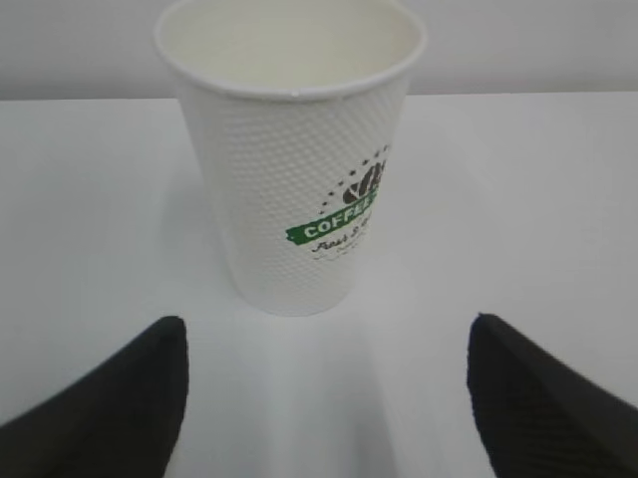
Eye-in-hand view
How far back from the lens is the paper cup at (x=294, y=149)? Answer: 14.2 centimetres
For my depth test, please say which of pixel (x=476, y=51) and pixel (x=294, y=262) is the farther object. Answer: pixel (x=476, y=51)
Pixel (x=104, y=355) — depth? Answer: 19.8 centimetres
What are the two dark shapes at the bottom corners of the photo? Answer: the gripper's fingers
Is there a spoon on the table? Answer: no
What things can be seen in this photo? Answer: a paper coffee cup, a white surface, two black gripper fingers
